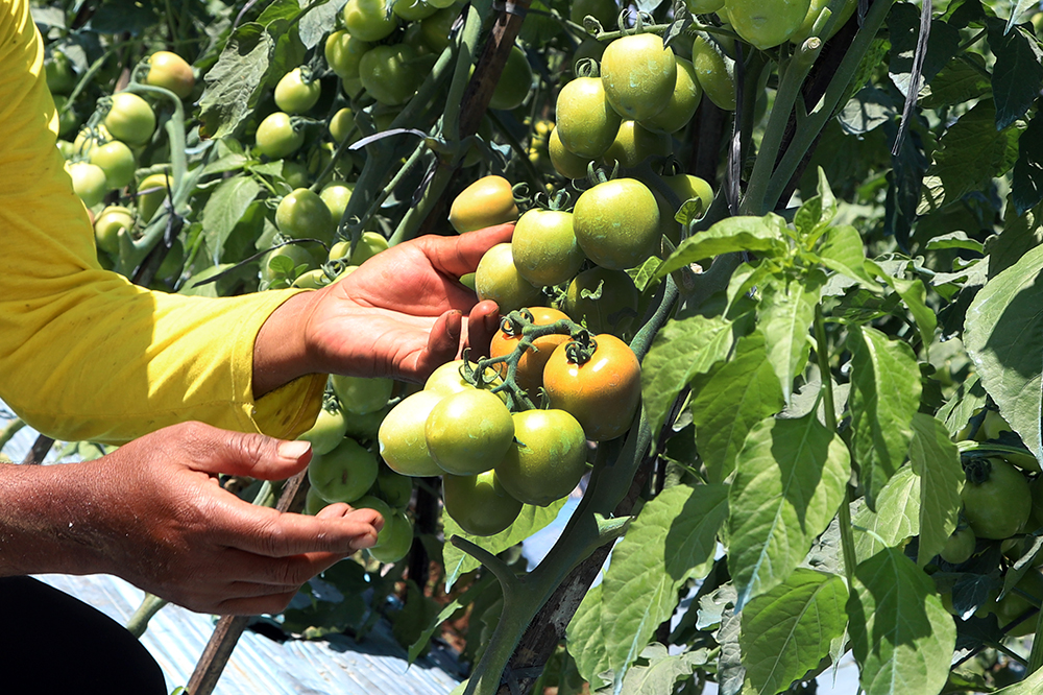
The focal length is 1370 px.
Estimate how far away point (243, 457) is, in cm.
92.3
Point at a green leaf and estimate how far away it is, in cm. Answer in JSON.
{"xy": [657, 568], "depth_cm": 71.9}
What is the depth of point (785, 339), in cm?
65.8
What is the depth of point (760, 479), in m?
0.675
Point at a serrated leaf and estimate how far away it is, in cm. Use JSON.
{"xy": [782, 499], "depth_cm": 67.2}
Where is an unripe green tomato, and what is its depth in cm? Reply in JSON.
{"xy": [543, 457], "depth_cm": 79.7}
